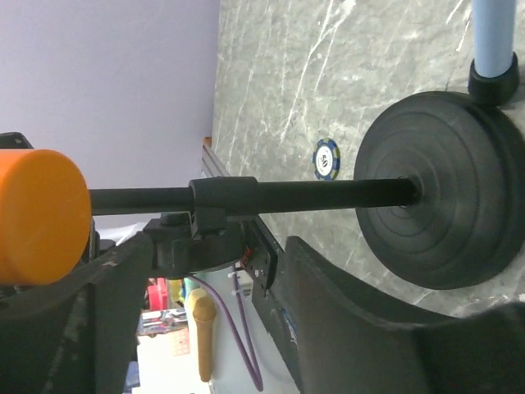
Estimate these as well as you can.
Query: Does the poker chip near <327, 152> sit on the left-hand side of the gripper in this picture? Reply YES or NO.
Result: NO.
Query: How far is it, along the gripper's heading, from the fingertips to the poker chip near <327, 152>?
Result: 15.2 cm.
